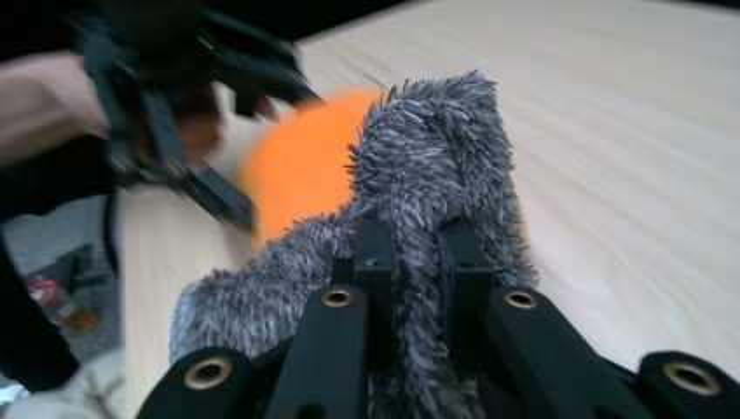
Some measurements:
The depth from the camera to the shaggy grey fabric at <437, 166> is 8.9 cm.
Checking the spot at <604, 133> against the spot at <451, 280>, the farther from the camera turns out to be the spot at <604, 133>.
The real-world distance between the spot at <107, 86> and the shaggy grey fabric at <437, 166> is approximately 17.5 cm.
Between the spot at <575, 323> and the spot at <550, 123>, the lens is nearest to the spot at <575, 323>.
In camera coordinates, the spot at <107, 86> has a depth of 18.0 cm.
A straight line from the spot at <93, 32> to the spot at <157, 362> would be 16.6 cm long.
